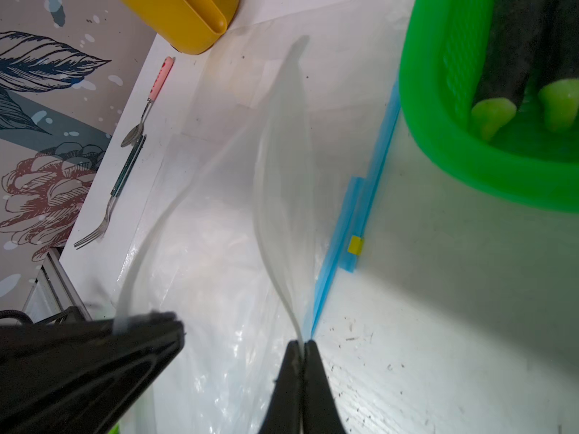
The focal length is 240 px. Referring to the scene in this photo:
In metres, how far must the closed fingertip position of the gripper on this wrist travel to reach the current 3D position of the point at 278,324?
0.141

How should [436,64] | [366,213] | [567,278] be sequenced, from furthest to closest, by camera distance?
[366,213] → [567,278] → [436,64]

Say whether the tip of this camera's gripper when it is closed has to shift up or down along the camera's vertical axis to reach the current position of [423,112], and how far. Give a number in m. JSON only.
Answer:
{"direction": "up", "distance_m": 0.095}

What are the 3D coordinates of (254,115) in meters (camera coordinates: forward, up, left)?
(0.310, 0.120, 0.044)

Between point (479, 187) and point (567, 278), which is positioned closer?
point (479, 187)

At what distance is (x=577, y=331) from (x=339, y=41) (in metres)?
0.301

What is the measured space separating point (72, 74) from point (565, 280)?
0.778m

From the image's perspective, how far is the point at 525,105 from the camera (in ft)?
0.526

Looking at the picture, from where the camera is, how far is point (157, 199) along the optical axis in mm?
391

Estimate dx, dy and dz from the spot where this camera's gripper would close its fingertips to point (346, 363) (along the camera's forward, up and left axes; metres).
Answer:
(0.099, -0.060, -0.040)

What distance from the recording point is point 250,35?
358mm

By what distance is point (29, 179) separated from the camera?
0.519 meters

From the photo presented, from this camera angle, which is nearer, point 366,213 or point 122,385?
point 122,385

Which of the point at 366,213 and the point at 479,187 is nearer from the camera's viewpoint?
the point at 479,187

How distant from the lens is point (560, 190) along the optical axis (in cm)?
8.0

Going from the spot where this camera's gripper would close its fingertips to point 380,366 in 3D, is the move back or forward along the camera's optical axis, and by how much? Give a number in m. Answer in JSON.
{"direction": "forward", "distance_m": 0.086}

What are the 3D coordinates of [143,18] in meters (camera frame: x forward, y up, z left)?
(0.366, 0.272, 0.214)

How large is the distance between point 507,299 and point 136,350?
0.670 feet

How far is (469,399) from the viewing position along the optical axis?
150 millimetres

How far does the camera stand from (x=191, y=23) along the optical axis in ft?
1.178

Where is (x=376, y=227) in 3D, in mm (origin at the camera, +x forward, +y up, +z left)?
(204, -8, -75)

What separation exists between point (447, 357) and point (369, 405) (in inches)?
2.59

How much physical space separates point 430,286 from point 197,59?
467mm

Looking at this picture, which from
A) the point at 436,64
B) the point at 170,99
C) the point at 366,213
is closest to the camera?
the point at 436,64

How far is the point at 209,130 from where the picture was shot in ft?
1.177

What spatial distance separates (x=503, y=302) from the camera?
151 millimetres

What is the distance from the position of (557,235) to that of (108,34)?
775 mm
